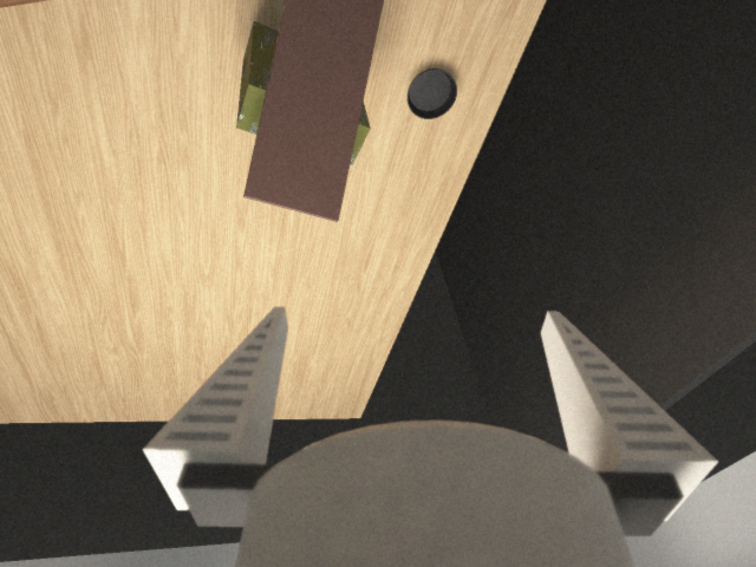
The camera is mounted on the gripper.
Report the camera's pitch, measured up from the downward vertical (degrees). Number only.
48
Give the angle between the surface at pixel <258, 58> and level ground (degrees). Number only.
90
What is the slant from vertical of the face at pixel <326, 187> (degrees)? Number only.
45
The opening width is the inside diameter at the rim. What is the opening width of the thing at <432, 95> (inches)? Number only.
2.0
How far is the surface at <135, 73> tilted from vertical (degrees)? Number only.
90
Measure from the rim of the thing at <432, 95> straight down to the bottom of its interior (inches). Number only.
0.4
